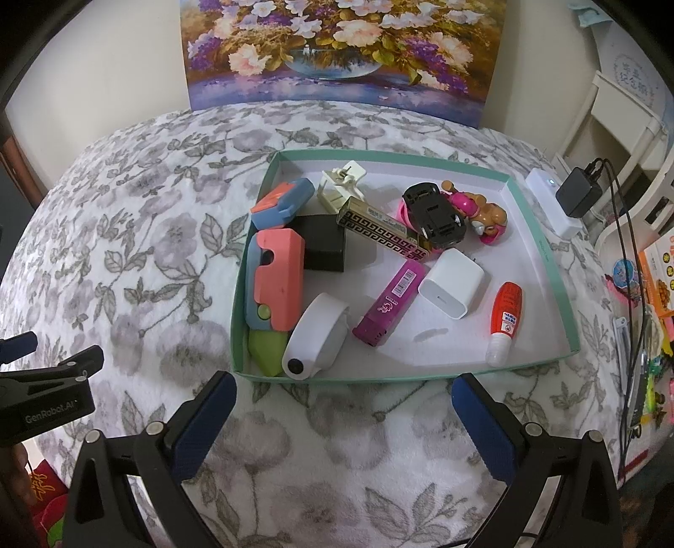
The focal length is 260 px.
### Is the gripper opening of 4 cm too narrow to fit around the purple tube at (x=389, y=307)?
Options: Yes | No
No

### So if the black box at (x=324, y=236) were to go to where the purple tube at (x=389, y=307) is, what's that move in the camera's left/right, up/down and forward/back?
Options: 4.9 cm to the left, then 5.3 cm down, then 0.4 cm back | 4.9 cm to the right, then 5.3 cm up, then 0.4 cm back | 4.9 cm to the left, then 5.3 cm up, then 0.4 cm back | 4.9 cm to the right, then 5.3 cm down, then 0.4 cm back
4.9 cm to the right, then 5.3 cm down, then 0.4 cm back

